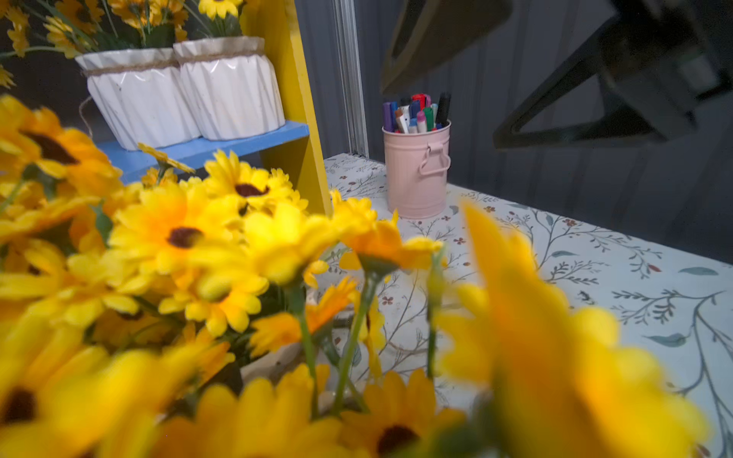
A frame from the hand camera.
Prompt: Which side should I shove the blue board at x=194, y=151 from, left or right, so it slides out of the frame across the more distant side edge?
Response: Left.

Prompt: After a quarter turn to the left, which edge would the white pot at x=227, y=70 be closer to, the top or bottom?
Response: Bottom.

